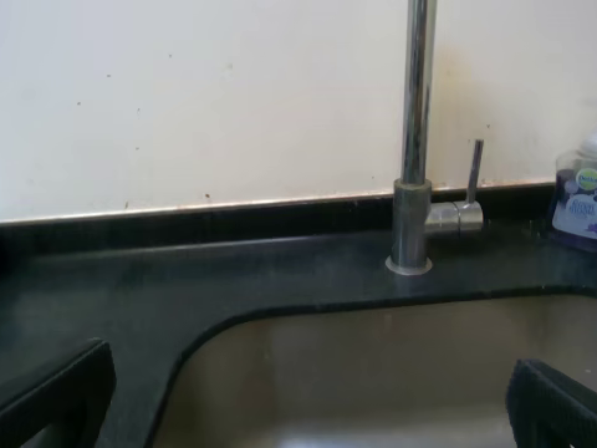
nearer the camera? the spot at pixel 309,235 or the faucet seen at 414,148
Tell me briefly.
The faucet seen at 414,148, I think.
Estimate, in the real 3D scene, the distance from the spot at pixel 397,70 to the faucet seen at 414,148. Tell me briefly.
About 4.6 inches apart.
What distance separates the soap bottle seen at 592,198 from the camera? Tell me briefly.
It's about 16.9 inches away.
From the camera's point of view, is the spot at pixel 343,298 more than 10 inches away?
yes
What's the z-distance of the spot at pixel 275,74 from the camera? Tell me briefly.
Around 17.6 inches.
Camera distance of the spot at pixel 397,70? Tell me briefly.
About 17.7 inches from the camera.
What's the camera depth reading for the spot at pixel 266,84? Tell me briefly.
About 17.7 inches.
